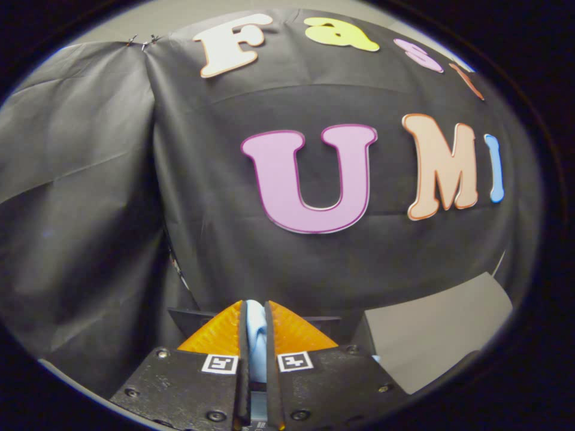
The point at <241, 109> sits 16 in from the camera.
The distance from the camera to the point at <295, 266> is 21 in.
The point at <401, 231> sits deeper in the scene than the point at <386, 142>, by 3 in.
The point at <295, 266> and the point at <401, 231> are 12 in apart.
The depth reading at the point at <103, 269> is 10 in.
